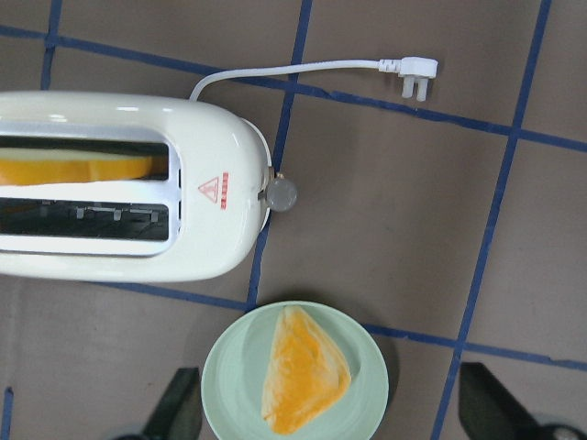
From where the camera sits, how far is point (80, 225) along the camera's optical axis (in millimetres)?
307

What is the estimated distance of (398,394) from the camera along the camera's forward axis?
0.48 m

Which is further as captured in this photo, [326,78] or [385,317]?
[385,317]

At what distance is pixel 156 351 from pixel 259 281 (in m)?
0.14

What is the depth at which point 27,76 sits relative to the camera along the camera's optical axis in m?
0.42

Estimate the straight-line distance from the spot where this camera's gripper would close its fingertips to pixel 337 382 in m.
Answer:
0.30

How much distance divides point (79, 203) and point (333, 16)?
11.53 inches

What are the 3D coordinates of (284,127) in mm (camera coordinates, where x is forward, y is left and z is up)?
(434, 15, 91)

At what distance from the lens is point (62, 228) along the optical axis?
0.30 metres

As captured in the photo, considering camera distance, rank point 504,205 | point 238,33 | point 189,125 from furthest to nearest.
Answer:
point 504,205, point 238,33, point 189,125

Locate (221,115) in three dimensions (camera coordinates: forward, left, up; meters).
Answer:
(0.286, 0.052, 0.069)

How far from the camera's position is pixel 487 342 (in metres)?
0.47

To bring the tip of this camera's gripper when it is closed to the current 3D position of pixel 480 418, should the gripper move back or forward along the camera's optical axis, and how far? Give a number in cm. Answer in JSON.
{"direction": "back", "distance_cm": 3.1}

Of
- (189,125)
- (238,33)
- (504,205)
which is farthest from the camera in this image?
(504,205)

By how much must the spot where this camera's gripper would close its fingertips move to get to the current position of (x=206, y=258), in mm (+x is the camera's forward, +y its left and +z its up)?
(131, 74, 32)

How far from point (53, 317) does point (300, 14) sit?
41.0 cm

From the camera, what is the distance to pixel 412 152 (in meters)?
0.44

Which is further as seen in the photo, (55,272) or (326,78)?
(326,78)

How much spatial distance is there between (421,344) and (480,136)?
0.23 m

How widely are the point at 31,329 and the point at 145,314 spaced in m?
0.12

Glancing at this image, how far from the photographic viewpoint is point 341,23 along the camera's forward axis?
0.42m

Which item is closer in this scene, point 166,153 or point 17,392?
point 166,153

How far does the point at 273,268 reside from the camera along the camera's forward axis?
454mm

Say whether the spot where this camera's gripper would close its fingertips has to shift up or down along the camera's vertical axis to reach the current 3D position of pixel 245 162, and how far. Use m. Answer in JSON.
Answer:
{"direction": "up", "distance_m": 0.096}

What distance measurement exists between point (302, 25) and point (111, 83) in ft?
0.66

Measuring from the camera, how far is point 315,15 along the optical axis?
41.9 cm

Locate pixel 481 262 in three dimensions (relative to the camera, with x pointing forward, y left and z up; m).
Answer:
(0.458, -0.197, -0.049)
